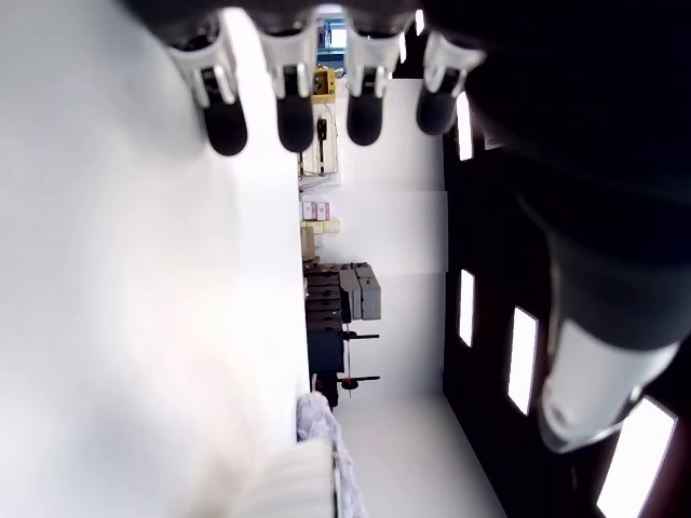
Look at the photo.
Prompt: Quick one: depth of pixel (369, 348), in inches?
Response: I'd estimate 155.2 inches.

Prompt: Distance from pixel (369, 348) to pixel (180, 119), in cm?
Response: About 392.3 centimetres.

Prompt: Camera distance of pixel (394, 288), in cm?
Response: The camera is 387.6 centimetres from pixel (394, 288).

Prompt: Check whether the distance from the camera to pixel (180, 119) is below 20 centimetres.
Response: Yes

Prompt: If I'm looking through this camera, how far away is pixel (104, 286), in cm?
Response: The depth is 6.3 centimetres.

